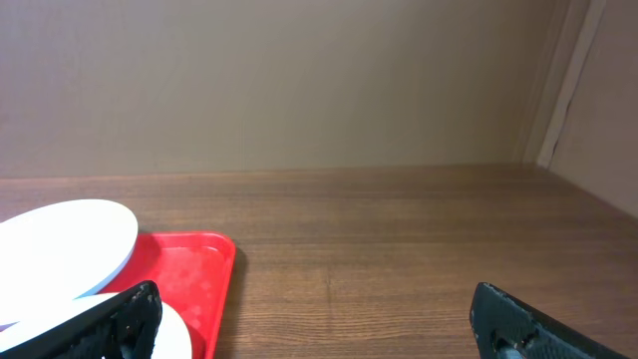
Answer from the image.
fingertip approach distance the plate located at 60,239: 256 mm
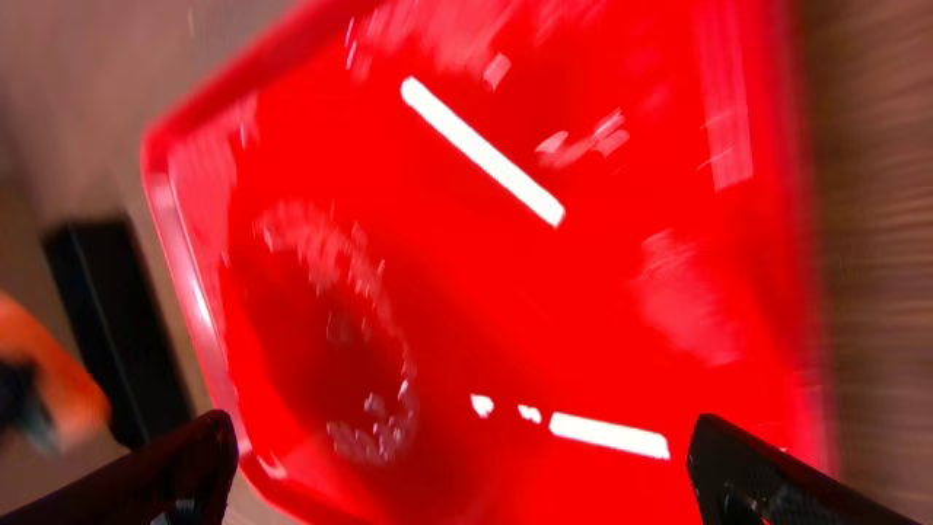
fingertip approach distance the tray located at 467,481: 94 mm
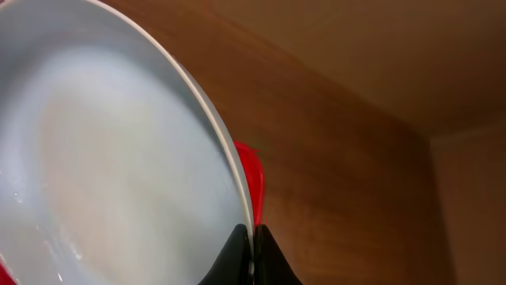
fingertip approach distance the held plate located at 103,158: 29 mm
